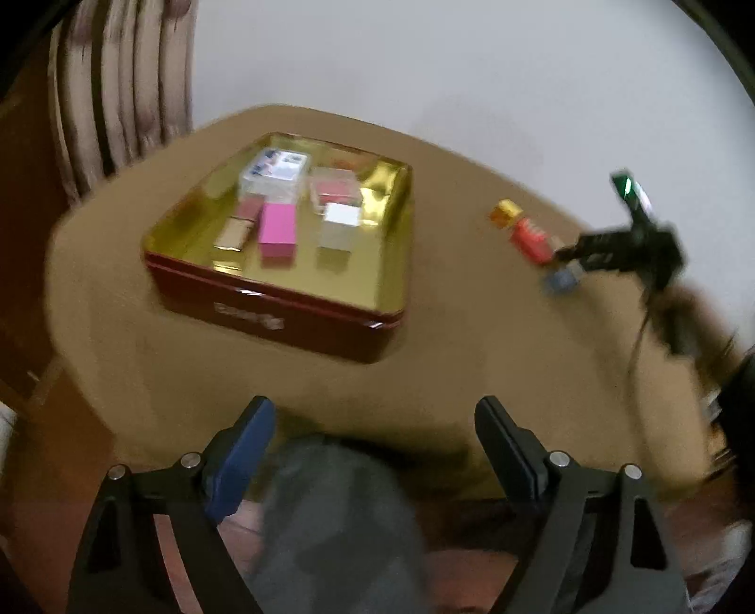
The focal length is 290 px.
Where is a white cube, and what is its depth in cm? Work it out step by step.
Pixel: (342, 220)
Edge pixels: (321, 223), (357, 230)
Apparent span = √((357 − 321)² + (230 − 223)²) = 37 px
True span ≈ 3.3 cm
Depth = focal length × true span / apparent span = 290 × 3.3 / 37 = 25.9 cm
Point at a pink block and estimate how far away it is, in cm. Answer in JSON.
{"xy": [276, 239], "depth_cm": 23.3}
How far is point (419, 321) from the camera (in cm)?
24.7
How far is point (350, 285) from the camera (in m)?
0.25
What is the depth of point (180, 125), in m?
0.58
